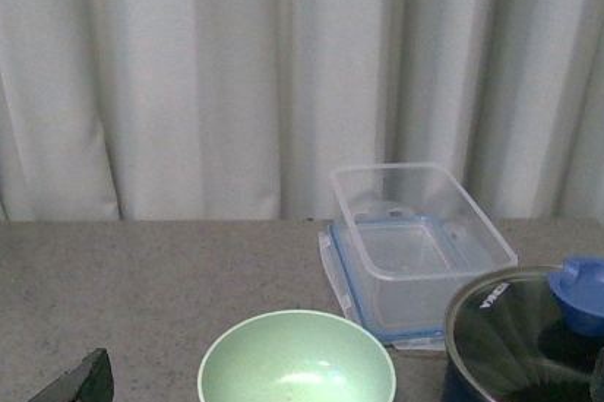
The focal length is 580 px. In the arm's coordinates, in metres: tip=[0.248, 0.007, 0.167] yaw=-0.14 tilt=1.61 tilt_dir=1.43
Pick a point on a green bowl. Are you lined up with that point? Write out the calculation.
Green bowl: pixel (297, 385)
Where the gripper would land if lowered straight down: below the picture
Gap right in the picture ≈ -0.012 m
Gap up in the picture ≈ 0.263 m
Picture right, in the arm's axes = (cos(yaw), sin(yaw)) = (cos(-0.14), sin(-0.14)) = (0.990, -0.140)
Picture up, in the arm's axes = (-sin(yaw), cos(yaw)) = (0.140, 0.990)
Move = gap right × picture right + gap up × picture up = -0.012 × (0.990, -0.140) + 0.263 × (0.140, 0.990) = (0.025, 0.262) m
Goal = tip + move = (0.248, 0.007) + (0.025, 0.262) = (0.273, 0.269) m
Length of the move = √(0.025² + 0.262²) = 0.263 m
Lined up (within 0.02 m)? 0.263 ≥ 0.02, so no
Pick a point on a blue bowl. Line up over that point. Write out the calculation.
Blue bowl: pixel (603, 294)
Where the gripper would land if lowered straight down: below the picture
Gap right in the picture ≈ 0.170 m
Gap up in the picture ≈ 0.206 m
Picture right, in the arm's axes = (cos(yaw), sin(yaw)) = (cos(-0.14), sin(-0.14)) = (0.990, -0.140)
Picture up, in the arm's axes = (-sin(yaw), cos(yaw)) = (0.140, 0.990)
Move = gap right × picture right + gap up × picture up = 0.170 × (0.990, -0.140) + 0.206 × (0.140, 0.990) = (0.197, 0.180) m
Goal = tip + move = (0.248, 0.007) + (0.197, 0.180) = (0.445, 0.187) m
Length of the move = √(0.197² + 0.180²) = 0.267 m
Lined up to begin with (within 0.02 m)? 0.267 ≥ 0.02, so no
